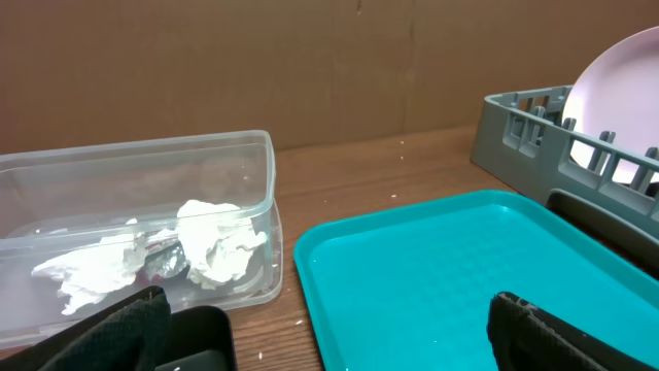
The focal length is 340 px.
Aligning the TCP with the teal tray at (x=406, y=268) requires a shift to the right.
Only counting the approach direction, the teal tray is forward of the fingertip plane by 19.8 cm.
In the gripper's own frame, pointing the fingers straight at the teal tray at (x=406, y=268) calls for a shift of 7.7 cm to the right and 15.2 cm down.
